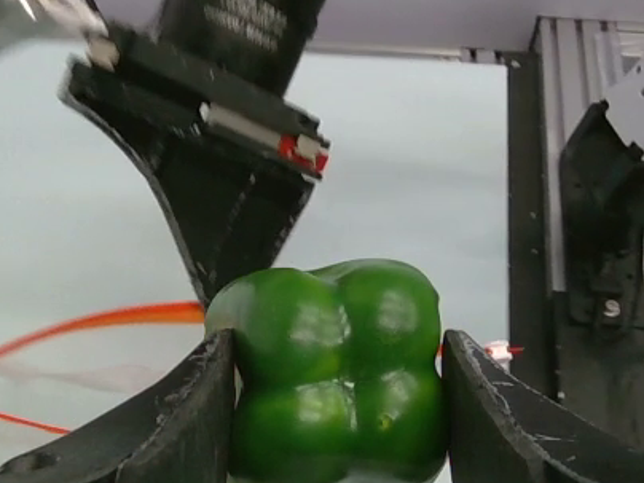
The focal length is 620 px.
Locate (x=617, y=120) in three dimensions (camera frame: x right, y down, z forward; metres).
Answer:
(0.217, -0.089, 0.450)

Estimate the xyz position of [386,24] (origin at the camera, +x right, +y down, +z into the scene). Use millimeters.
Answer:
(82, -272, 794)

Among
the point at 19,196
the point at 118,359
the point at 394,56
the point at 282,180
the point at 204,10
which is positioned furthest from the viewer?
the point at 394,56

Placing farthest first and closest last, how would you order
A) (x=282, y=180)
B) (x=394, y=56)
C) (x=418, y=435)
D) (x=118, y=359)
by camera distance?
(x=394, y=56)
(x=118, y=359)
(x=282, y=180)
(x=418, y=435)

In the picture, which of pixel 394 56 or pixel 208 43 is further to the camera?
pixel 394 56

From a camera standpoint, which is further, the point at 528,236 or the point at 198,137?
the point at 528,236

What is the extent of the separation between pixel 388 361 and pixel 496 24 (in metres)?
0.741

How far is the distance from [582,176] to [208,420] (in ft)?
1.508

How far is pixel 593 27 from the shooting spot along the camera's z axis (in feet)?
2.424

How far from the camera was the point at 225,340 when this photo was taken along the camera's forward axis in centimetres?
13.3

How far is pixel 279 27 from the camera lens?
24.4 cm

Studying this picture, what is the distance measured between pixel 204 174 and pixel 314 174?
0.146ft

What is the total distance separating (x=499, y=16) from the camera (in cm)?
76.7

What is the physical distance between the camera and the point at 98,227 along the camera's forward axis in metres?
0.619

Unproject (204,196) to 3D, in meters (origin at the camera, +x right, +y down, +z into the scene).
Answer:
(-0.047, -0.018, 0.257)

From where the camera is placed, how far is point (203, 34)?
0.233 meters

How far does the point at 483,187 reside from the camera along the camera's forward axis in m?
0.623

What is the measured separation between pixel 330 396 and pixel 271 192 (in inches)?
5.78

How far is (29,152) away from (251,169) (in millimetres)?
512

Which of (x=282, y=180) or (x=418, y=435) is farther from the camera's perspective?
(x=282, y=180)

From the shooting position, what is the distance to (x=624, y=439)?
0.474 m

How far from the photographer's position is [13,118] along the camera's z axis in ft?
2.309

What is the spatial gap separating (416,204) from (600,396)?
0.797 feet
